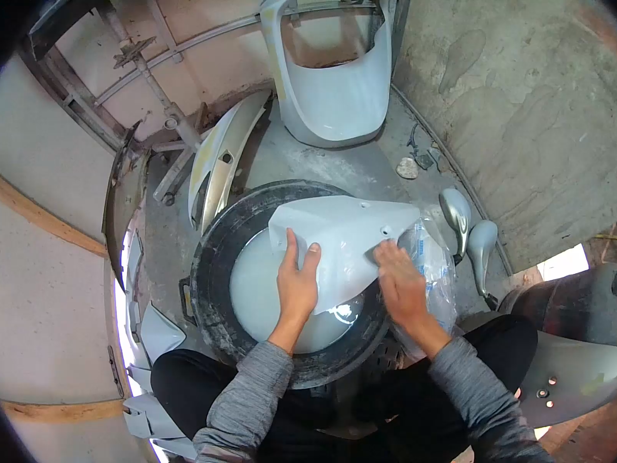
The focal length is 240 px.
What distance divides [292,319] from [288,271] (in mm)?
77

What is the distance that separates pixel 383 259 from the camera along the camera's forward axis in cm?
38.0

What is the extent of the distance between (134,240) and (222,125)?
2.075 feet

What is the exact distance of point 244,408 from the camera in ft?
0.808

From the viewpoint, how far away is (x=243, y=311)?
23.15 inches

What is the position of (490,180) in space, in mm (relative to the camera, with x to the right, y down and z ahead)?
(603, -179, 606)

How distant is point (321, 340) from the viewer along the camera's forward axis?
542mm

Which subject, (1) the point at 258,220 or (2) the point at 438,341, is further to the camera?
(1) the point at 258,220

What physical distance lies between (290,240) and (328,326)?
266mm

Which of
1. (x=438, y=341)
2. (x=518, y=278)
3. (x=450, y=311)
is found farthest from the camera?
(x=518, y=278)

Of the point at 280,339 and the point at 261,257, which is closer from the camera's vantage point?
the point at 280,339

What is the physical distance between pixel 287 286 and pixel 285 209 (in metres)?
0.179

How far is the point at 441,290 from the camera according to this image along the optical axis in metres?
0.484

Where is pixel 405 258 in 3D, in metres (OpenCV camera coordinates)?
(0.167, 0.046, 0.385)

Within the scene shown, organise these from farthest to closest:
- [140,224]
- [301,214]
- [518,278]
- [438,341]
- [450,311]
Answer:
[140,224], [518,278], [450,311], [301,214], [438,341]

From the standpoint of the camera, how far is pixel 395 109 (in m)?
0.927

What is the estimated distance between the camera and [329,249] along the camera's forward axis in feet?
1.282

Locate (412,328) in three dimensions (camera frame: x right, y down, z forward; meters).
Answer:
(0.163, 0.153, 0.326)

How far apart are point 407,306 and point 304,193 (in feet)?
1.200

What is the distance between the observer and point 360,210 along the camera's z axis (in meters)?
0.461

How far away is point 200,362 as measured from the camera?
1.014 feet

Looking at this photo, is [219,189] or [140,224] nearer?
[219,189]

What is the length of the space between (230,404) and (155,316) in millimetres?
597
